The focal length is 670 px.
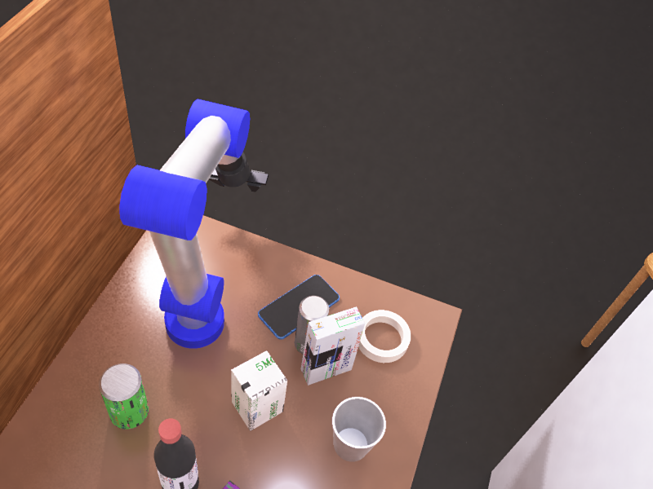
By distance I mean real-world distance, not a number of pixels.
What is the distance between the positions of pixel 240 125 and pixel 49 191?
0.34 meters

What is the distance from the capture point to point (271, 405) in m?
1.15

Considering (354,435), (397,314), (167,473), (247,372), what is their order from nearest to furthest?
(167,473) < (247,372) < (354,435) < (397,314)

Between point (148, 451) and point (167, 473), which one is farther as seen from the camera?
point (148, 451)

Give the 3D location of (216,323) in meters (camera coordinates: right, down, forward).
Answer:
(-0.205, 0.147, 1.260)

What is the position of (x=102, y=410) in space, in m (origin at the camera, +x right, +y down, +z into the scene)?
(-0.389, 0.289, 1.172)

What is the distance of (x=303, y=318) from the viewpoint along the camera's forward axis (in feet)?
3.88

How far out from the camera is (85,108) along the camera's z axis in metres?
1.17

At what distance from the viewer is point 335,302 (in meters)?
1.35

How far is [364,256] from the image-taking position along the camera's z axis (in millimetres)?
2317

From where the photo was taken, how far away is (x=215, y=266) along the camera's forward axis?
138.1cm

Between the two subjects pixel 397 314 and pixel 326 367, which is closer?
pixel 326 367

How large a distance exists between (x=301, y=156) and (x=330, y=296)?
129.9cm

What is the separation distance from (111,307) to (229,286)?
0.754ft

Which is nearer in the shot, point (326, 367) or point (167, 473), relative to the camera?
point (167, 473)

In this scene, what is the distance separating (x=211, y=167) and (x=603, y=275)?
178.3cm

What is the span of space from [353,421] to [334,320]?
19.3cm

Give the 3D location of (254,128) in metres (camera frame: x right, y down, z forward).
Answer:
(-0.283, -0.455, 2.641)

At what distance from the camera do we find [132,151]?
4.568ft

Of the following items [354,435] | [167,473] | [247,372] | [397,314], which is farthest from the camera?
[397,314]

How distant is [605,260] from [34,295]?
194.4cm

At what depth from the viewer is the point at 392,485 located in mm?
1146

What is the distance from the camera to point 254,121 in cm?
266.4
